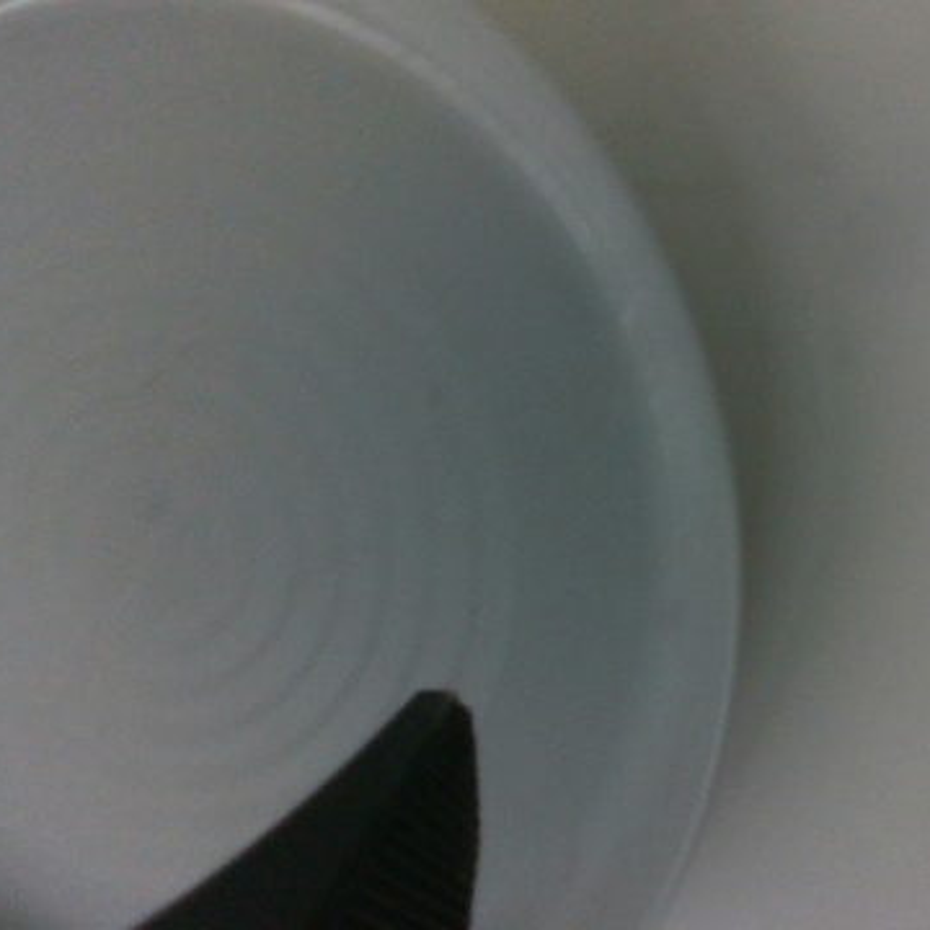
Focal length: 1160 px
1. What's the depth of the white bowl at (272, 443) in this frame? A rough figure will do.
The depth is 18 cm.
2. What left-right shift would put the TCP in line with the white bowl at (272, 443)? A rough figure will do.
From here, 6 cm left.
